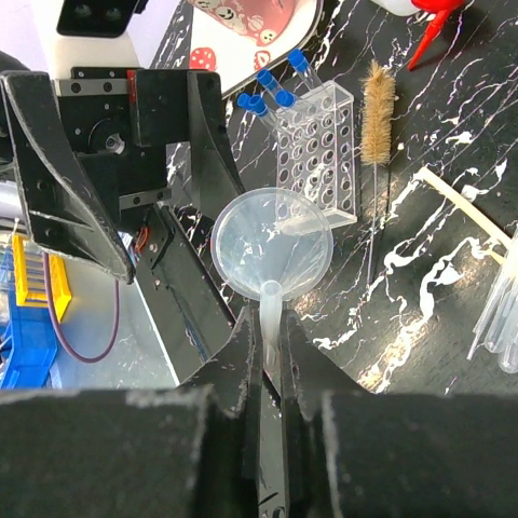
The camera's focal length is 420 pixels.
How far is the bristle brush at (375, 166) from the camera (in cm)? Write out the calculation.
True size ~ 19.2 cm
Opposite edges: (370, 283), (380, 66)
Size in pixels = sqrt((380 - 370)**2 + (283 - 66)**2) = 217 px
Distance from the camera = focal length * true size / size in pixels = 420 * 19.2 / 217 = 37.2 cm
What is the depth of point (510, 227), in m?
0.294
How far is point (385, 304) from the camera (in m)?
0.355
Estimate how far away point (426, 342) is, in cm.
32.4
